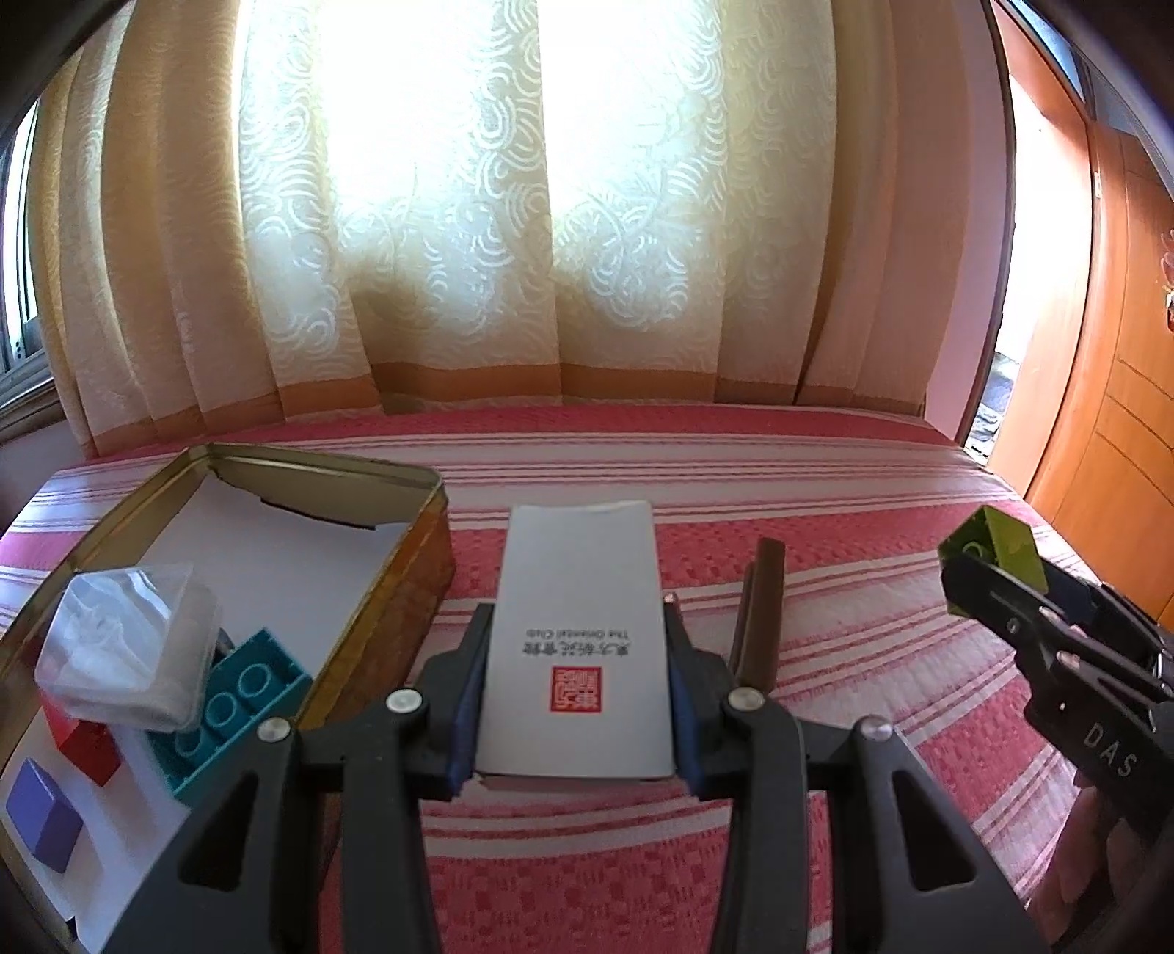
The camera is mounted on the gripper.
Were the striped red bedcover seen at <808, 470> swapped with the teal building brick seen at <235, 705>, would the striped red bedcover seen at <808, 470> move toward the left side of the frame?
yes
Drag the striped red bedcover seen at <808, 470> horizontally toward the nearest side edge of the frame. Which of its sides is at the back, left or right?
left
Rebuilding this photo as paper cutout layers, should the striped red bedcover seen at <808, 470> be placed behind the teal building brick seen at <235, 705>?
yes
